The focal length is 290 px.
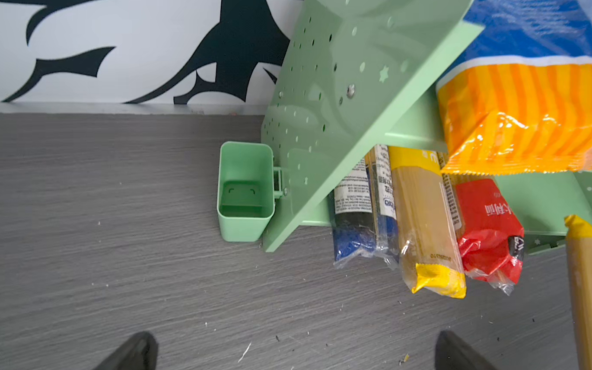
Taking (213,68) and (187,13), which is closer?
(187,13)

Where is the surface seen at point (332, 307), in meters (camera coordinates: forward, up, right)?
(0.404, -0.158, 0.051)

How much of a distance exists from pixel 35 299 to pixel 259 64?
40.7 centimetres

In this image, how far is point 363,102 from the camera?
0.601 feet

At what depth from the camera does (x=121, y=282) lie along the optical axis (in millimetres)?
342

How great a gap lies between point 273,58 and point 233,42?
0.071 metres

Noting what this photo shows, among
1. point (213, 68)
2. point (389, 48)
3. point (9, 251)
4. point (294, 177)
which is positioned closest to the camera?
point (389, 48)

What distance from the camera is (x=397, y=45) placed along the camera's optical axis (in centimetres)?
15.6

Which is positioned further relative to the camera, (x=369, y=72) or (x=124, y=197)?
(x=124, y=197)

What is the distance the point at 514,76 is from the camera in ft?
0.565

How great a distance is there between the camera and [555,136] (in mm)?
175

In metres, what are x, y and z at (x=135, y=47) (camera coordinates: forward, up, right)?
(0.391, 0.176, -0.219)

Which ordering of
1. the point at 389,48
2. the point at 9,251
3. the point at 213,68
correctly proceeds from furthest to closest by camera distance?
1. the point at 213,68
2. the point at 9,251
3. the point at 389,48

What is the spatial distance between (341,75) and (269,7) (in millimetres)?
243

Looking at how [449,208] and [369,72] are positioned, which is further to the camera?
[449,208]

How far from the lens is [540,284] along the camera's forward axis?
0.538 m

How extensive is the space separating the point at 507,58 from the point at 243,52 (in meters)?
0.360

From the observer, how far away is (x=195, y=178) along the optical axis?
0.424 meters

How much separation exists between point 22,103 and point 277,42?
1.259ft

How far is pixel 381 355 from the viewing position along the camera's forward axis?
0.395m

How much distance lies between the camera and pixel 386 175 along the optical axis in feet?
1.083

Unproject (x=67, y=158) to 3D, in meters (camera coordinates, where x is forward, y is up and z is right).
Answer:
(0.381, 0.033, -0.306)

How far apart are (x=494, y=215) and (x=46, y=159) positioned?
0.551 metres
